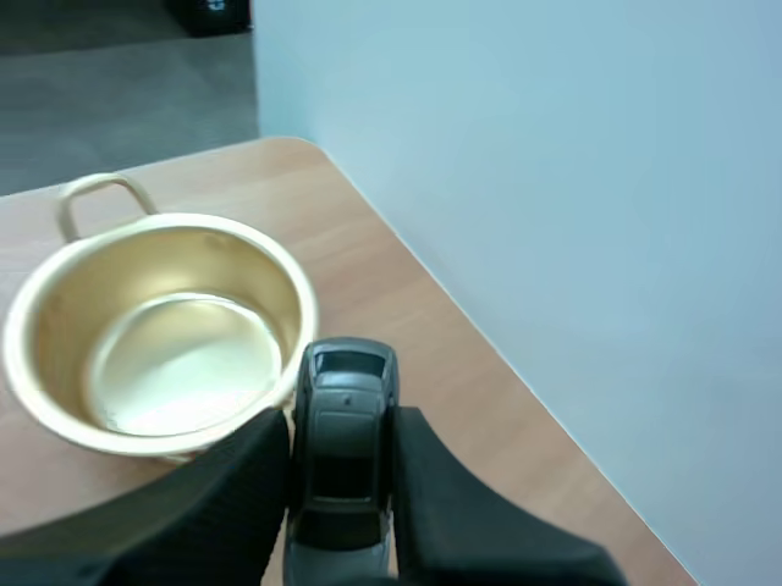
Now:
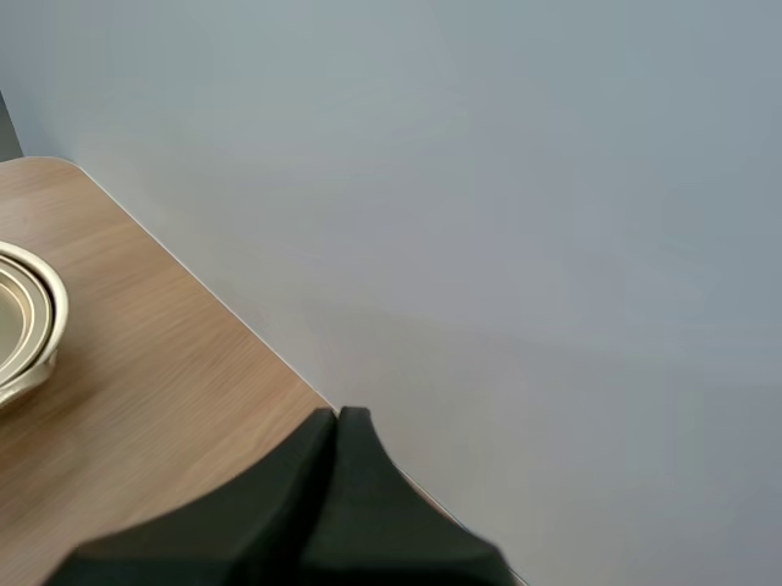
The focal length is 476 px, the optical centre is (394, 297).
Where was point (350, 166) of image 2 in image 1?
out of view
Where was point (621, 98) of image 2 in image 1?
out of view
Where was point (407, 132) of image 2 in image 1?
out of view
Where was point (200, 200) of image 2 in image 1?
[501, 198]
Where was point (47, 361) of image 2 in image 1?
hidden
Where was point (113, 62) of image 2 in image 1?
[420, 11]
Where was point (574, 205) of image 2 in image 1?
out of view
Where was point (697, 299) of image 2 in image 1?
out of view
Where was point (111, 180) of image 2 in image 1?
[360, 166]
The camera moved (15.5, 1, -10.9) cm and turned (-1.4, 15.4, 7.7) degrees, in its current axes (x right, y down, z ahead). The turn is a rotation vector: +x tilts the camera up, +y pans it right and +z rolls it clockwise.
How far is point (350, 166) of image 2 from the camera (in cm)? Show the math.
Same point in image 1: out of view, so can't triangulate
Depth ≈ 30.1 cm
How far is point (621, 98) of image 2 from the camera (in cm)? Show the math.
Same point in image 1: out of view, so can't triangulate
Depth ≈ 19.1 cm
